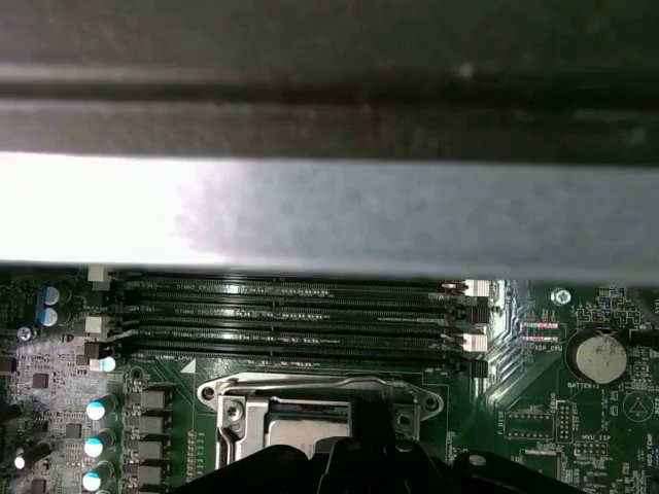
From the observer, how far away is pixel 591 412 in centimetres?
16.7

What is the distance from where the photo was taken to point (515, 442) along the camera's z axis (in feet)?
0.550

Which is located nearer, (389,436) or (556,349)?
(389,436)

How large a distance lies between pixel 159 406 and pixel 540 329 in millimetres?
161

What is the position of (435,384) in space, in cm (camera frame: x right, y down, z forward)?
(4.5, 5.4, 17.0)

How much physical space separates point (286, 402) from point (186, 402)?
0.044 m

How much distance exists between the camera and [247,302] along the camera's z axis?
0.173 m

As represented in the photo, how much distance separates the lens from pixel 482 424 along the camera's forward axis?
0.552 ft

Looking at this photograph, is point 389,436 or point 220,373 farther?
point 220,373

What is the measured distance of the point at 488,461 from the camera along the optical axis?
0.103 metres

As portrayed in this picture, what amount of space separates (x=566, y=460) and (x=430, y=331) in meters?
0.077

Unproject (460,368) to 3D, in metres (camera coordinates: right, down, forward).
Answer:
(0.051, 0.044, 0.155)

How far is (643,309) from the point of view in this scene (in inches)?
6.58

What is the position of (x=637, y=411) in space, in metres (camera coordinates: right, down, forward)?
(0.128, 0.064, 0.166)

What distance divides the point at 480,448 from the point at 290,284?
0.346 feet

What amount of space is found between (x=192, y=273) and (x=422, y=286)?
0.096 m

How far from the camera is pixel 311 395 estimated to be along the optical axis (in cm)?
16.9

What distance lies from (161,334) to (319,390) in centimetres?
7.2

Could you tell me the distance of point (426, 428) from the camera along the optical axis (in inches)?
6.66

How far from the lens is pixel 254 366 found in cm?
17.3
